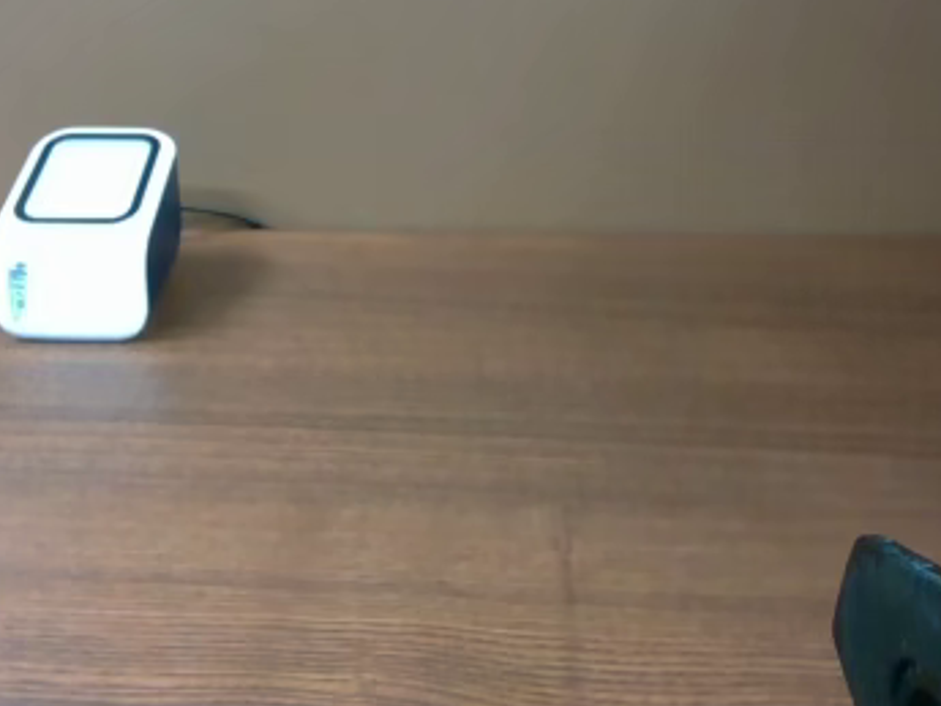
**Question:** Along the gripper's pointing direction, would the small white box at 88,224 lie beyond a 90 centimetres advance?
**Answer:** No.

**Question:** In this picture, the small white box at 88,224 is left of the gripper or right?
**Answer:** Relative to the gripper, the small white box at 88,224 is on the left.

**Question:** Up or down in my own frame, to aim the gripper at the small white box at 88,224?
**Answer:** In the gripper frame, the vertical direction toward the small white box at 88,224 is down.

